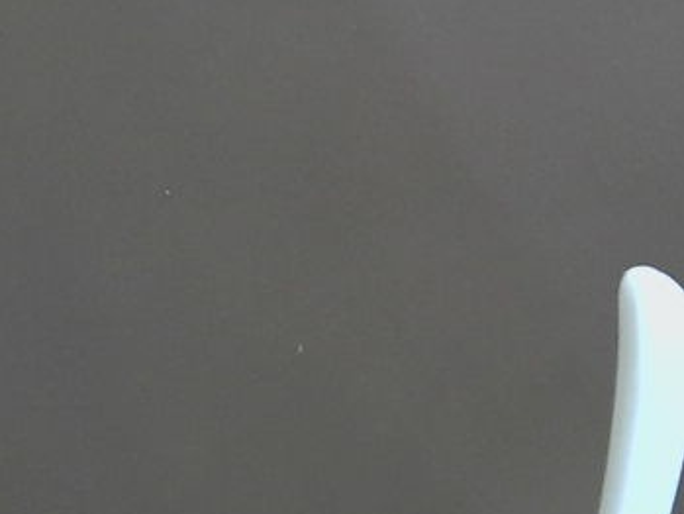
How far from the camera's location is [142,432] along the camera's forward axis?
0.903 ft

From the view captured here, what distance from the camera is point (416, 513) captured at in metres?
0.24

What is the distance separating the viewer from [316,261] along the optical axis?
0.26 meters

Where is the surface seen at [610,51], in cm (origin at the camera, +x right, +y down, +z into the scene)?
(7.1, -5.4, 23.5)

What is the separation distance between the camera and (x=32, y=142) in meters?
0.29

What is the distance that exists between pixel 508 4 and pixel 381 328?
0.10 meters

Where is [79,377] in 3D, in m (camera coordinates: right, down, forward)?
(-0.079, 0.037, 0.284)

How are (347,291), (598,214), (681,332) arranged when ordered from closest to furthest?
(681,332)
(598,214)
(347,291)

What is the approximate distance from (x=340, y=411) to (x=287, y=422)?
0.054 feet

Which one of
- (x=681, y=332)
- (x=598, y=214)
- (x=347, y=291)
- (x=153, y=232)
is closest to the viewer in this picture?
(x=681, y=332)

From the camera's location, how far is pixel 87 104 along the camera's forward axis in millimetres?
289

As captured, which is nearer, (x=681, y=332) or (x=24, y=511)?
(x=681, y=332)

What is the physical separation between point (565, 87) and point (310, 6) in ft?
0.26

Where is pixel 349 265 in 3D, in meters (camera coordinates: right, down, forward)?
(0.002, 0.003, 0.256)

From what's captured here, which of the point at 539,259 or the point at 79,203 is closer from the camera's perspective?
the point at 539,259

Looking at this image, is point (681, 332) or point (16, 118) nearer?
point (681, 332)

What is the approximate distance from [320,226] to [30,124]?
103mm

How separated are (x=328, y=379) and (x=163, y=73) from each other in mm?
105

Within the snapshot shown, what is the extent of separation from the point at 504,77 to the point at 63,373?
0.523ft

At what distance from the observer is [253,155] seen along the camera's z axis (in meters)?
0.27

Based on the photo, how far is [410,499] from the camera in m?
0.24

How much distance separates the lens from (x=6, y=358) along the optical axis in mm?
293

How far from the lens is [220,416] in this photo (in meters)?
0.27
